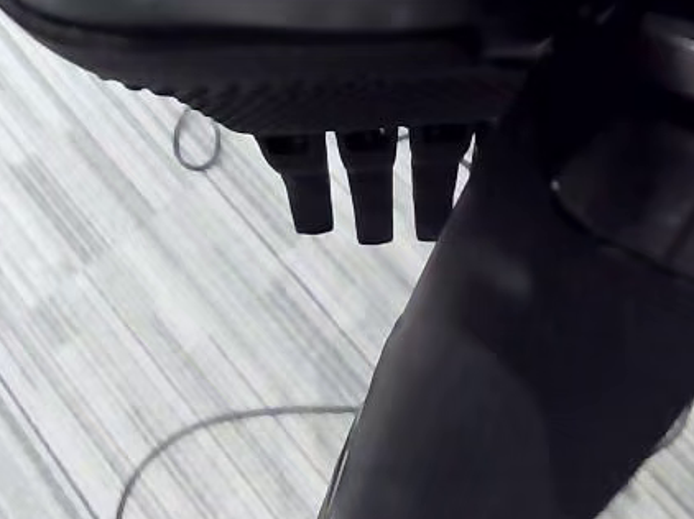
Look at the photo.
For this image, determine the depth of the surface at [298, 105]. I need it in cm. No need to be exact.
7 centimetres, roughly.
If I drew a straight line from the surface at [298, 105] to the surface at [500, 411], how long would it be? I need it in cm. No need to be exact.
Somewhere around 5 centimetres.
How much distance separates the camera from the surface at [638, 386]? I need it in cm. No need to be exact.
I'd say 6 centimetres.
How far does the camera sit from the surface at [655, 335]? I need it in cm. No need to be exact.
Approximately 6 centimetres.
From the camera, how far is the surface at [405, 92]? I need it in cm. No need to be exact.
Close to 6 centimetres.
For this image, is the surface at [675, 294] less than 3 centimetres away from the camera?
No
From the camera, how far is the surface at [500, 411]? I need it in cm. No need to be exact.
7 centimetres or so.
